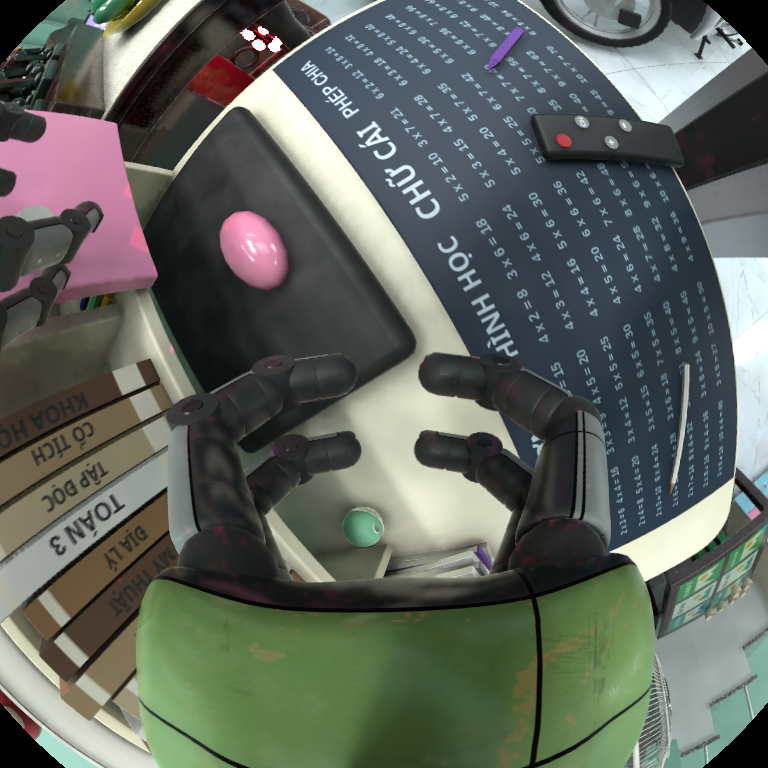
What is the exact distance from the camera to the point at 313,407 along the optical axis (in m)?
0.279

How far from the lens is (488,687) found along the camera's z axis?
1.7cm

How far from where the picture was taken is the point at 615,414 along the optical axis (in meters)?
0.231

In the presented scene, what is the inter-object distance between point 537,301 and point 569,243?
61 mm

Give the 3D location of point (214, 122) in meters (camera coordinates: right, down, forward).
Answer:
(-0.219, -0.338, 0.239)

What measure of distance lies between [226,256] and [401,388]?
204 millimetres

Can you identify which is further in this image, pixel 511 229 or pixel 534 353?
pixel 534 353

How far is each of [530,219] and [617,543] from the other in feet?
1.290

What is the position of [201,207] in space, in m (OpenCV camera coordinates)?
(-0.197, -0.190, 0.243)

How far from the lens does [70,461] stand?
0.101 m

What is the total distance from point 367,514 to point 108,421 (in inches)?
10.83

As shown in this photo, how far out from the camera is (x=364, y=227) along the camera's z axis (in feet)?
0.807

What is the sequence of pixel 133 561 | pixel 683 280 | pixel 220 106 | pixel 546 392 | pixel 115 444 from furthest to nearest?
pixel 220 106
pixel 683 280
pixel 115 444
pixel 133 561
pixel 546 392

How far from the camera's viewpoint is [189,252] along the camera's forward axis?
26.4 centimetres

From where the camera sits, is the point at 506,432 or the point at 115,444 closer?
the point at 115,444

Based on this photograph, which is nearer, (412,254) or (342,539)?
(412,254)

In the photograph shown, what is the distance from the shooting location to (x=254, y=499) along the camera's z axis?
9.5cm

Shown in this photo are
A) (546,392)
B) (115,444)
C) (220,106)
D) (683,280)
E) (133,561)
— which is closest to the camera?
(546,392)

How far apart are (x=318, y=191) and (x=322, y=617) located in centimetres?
30.9

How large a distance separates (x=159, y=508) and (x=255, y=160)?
0.303 meters

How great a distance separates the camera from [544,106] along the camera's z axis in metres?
0.160

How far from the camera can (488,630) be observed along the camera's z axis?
0.077 ft

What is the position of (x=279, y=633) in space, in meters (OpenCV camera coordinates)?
(-0.011, 0.027, 0.024)
